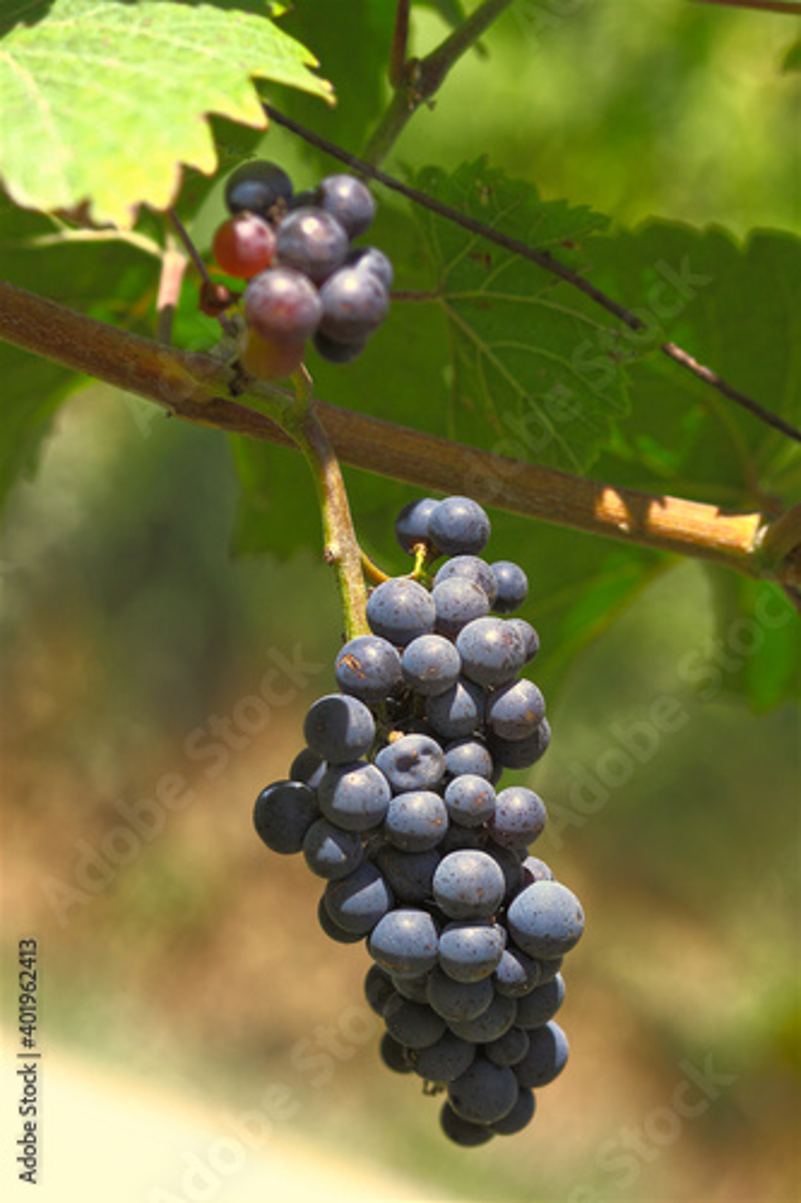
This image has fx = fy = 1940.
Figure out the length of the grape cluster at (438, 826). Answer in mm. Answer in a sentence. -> At its longest, the grape cluster at (438, 826) measures roughly 129 mm.
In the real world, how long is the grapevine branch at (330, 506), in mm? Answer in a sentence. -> The overall length of the grapevine branch at (330, 506) works out to 54 mm.
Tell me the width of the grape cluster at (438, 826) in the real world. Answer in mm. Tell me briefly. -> In reality, the grape cluster at (438, 826) is 57 mm wide.
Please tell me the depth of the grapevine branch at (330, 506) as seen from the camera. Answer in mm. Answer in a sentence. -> Judging by eye, the grapevine branch at (330, 506) is 383 mm from the camera.
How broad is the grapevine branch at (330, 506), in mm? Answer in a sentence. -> A gripper closing on the grapevine branch at (330, 506) needs an opening of about 5 mm.
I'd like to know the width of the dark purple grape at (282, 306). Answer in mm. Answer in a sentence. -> In reality, the dark purple grape at (282, 306) is 14 mm wide.
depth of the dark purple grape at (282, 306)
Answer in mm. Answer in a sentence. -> The dark purple grape at (282, 306) appears at a camera distance of 341 mm.
